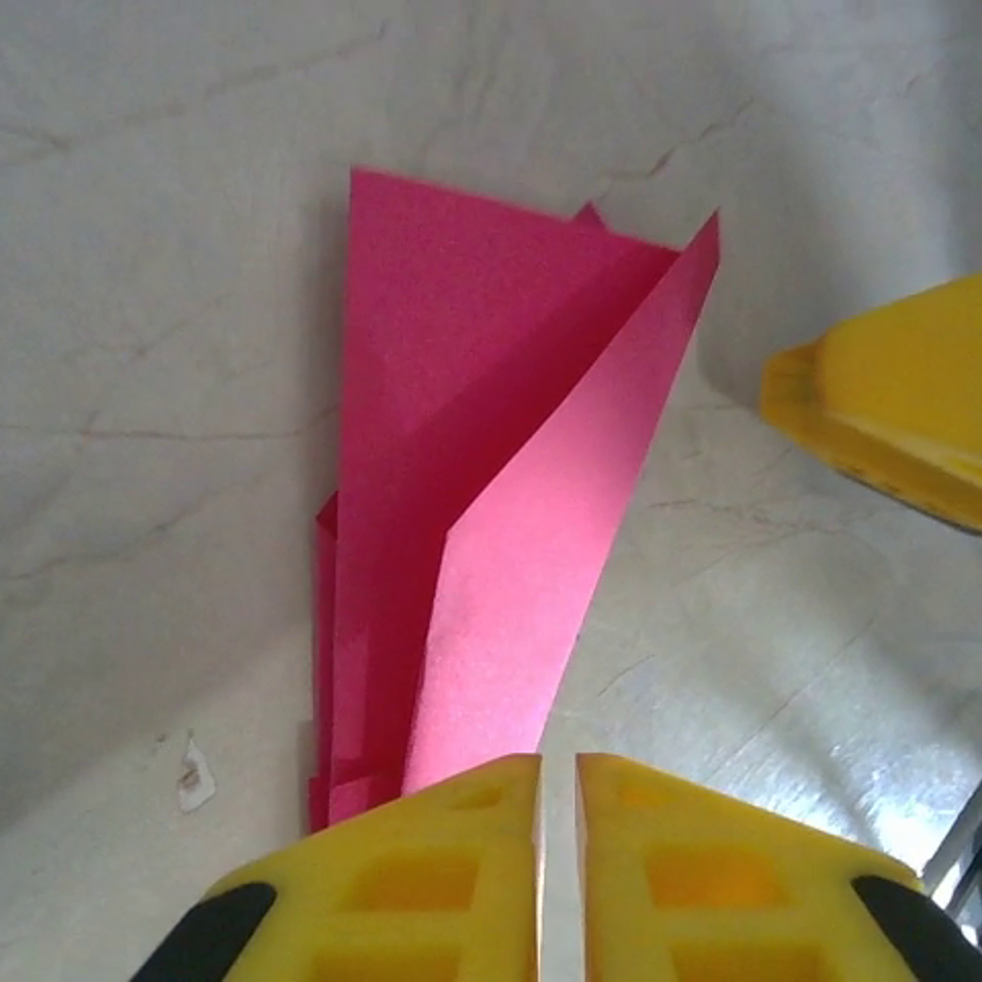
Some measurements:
[INFO] end effector tip to the paper plane located at 506,532 distance: 5.2 cm
